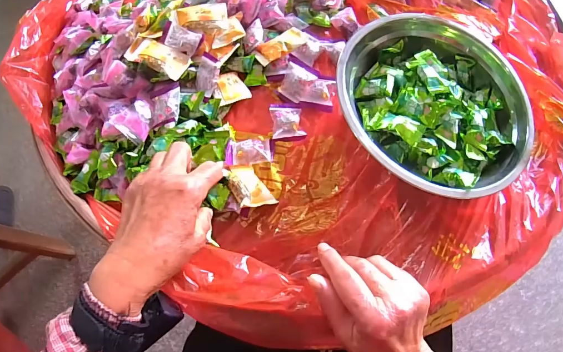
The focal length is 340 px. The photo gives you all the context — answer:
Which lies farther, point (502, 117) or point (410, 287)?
point (502, 117)

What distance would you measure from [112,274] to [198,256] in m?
0.091

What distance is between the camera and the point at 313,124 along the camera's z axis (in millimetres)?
373

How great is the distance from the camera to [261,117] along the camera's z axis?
382mm

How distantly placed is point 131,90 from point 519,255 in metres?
0.453

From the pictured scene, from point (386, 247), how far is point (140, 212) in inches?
8.92

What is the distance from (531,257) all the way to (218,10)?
442mm

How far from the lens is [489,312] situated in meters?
0.839

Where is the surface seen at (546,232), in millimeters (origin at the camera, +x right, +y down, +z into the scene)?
(282, 43, 277)

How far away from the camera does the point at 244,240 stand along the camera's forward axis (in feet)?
1.086

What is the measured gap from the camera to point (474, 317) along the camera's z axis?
0.830 m

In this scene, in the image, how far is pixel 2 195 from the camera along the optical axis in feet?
3.453

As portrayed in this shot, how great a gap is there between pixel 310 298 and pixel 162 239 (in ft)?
0.415

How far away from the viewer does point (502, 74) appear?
12.30 inches

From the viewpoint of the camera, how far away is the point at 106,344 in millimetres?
195

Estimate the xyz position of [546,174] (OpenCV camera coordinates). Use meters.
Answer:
(0.306, -0.018, 0.308)

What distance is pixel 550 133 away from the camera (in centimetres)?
32.6

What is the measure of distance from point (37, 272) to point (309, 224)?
3.689ft

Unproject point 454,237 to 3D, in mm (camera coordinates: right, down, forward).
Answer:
(166, 52, 293)
